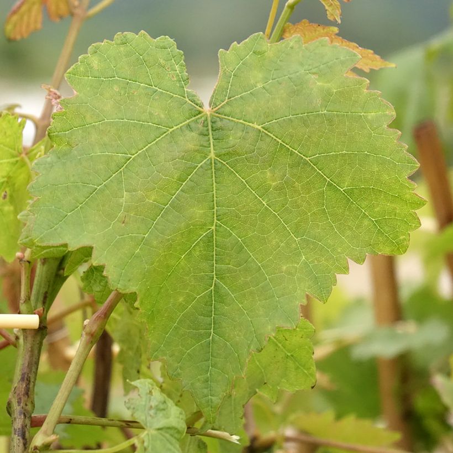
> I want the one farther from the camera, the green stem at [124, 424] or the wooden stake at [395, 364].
The wooden stake
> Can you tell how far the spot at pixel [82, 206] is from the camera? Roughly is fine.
~0.30 meters
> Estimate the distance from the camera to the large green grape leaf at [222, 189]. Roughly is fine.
~0.31 meters
